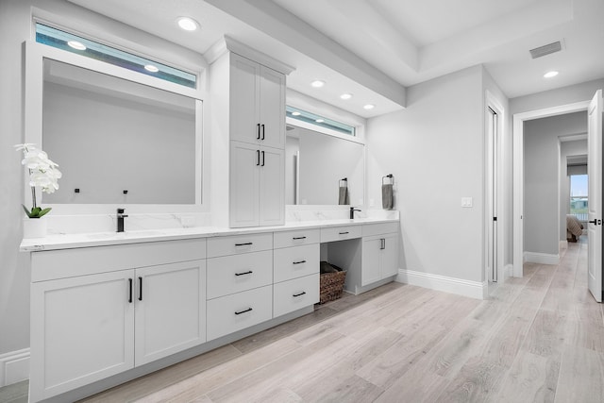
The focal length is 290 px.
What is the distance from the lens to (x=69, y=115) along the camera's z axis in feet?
6.55

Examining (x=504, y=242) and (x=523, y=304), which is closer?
(x=523, y=304)

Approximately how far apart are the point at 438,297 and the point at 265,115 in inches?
107

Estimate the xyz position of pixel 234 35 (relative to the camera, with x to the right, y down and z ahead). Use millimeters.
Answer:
(-535, -1318, 2307)

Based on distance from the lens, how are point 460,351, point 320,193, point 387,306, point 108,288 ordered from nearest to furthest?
point 108,288, point 460,351, point 387,306, point 320,193

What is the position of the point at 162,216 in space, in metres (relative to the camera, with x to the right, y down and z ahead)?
(-1.13, 0.12, 2.35)

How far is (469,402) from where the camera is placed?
156 cm

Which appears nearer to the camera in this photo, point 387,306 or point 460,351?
point 460,351

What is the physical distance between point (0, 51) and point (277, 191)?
6.69 ft

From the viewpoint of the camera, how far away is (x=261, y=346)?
217 centimetres

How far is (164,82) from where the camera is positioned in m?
2.40

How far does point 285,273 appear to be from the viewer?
2.53 meters

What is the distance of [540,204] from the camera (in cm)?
520

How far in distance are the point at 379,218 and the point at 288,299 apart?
207 cm

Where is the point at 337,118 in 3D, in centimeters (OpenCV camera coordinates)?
(48, -114, 398)

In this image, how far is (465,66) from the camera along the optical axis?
3311mm

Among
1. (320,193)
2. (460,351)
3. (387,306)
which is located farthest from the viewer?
(320,193)

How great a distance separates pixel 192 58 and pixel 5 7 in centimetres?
116

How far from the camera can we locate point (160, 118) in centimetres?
241

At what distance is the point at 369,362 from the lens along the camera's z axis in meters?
1.95

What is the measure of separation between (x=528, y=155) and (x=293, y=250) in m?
5.25

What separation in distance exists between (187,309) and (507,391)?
1.98 m

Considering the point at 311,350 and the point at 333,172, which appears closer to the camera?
the point at 311,350
